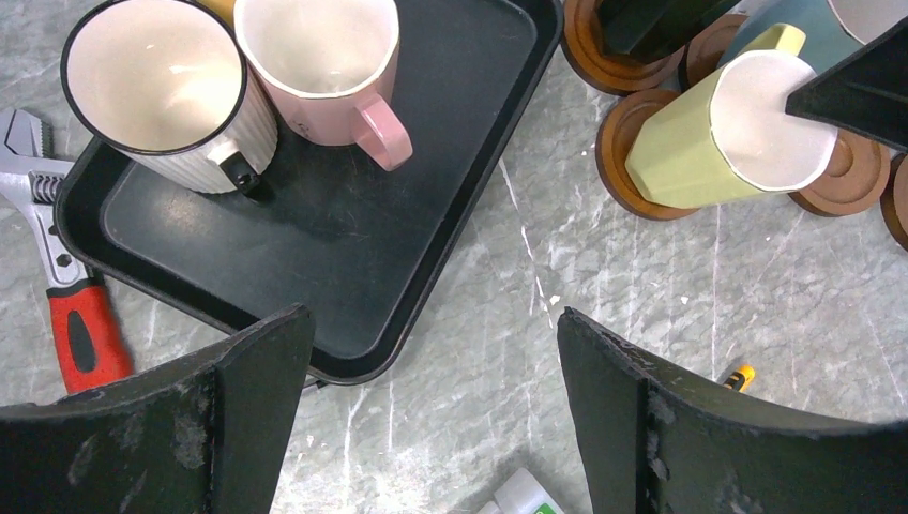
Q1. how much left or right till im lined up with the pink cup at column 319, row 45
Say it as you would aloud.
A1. left by seventy-three millimetres

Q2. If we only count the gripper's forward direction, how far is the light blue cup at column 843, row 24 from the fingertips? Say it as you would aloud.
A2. two hundred ten millimetres

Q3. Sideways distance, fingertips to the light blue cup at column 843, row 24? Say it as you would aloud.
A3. right by two hundred forty-three millimetres

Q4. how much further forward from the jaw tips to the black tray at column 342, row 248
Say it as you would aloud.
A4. one hundred thirty-seven millimetres

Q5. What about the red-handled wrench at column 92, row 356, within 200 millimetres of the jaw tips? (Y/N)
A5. N

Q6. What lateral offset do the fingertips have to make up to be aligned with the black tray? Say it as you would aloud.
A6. left by seventy-six millimetres

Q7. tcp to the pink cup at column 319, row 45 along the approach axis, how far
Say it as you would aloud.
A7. one hundred eighty-three millimetres

